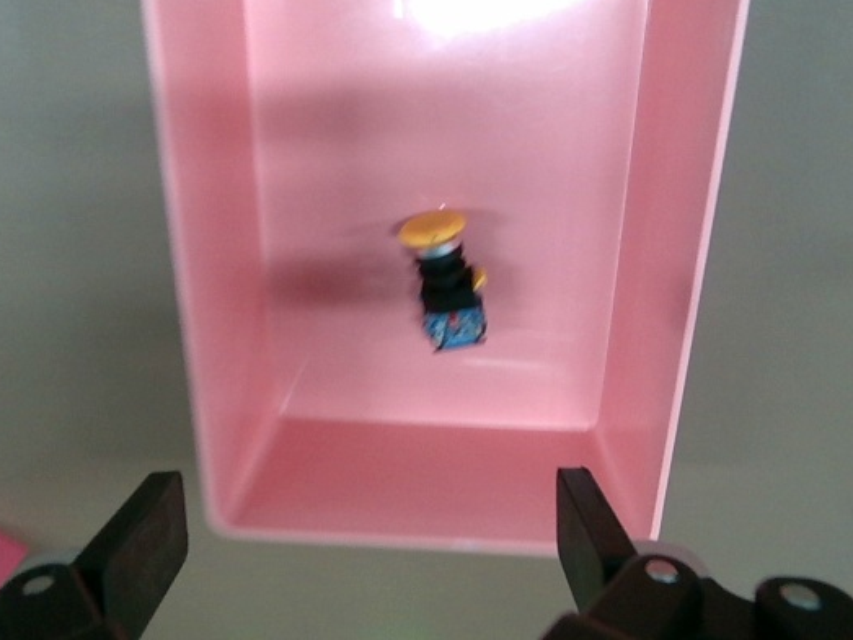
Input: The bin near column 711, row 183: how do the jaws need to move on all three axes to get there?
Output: 14.0 cm right, 7.6 cm up, 11.3 cm forward
